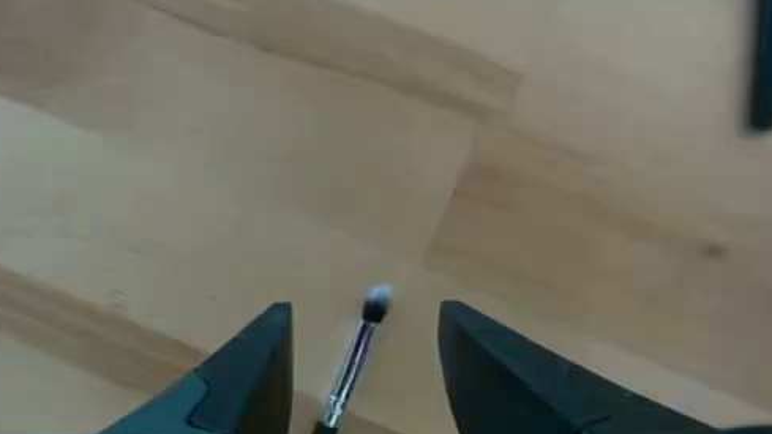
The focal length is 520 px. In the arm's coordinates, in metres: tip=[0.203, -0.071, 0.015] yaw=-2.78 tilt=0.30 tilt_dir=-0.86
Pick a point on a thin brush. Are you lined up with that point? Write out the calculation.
Thin brush: pixel (351, 366)
Going straight down, the gripper lands at: (377, 298)
Error right in the image ≈ -0.007 m
Error up in the image ≈ -0.020 m
Image right, in the arm's axes = (cos(yaw), sin(yaw)) = (cos(-2.78), sin(-2.78)) = (-0.935, -0.354)
Image up, in the arm's axes = (-sin(yaw), cos(yaw)) = (0.354, -0.935)
Move = error right * image right + error up * image up = -0.007 * (-0.935, -0.354) + (-0.020) * (0.354, -0.935) = (-0.001, 0.021) m
New position = tip + move = (0.203, -0.071) + (-0.001, 0.021) = (0.202, -0.050) m
Distance to move = sqrt((-0.001)^2 + 0.021^2) = 0.021 m
Lined up (within 0.02 m)? 0.021 >= 0.02, so no
